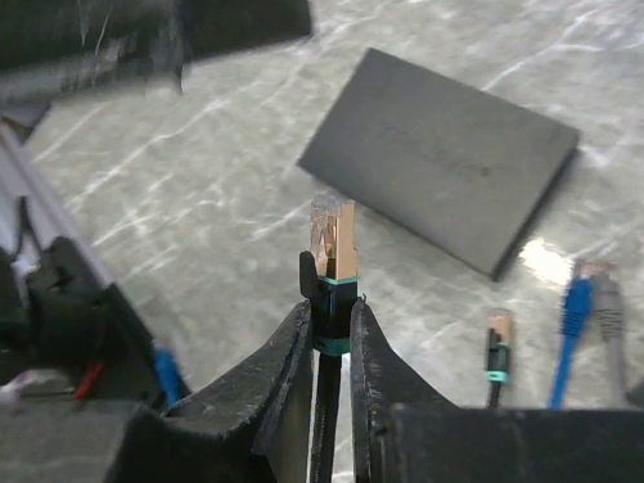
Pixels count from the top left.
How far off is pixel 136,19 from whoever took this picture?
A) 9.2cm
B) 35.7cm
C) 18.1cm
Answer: A)
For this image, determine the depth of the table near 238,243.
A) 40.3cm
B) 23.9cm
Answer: A)
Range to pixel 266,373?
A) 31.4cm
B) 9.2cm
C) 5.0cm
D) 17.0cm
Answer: B)
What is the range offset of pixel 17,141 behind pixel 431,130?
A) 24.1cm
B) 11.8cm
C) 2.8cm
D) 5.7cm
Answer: A)
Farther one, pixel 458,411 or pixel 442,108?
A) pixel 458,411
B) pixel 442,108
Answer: B)
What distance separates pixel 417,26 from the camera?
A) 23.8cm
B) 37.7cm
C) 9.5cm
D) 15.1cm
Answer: B)
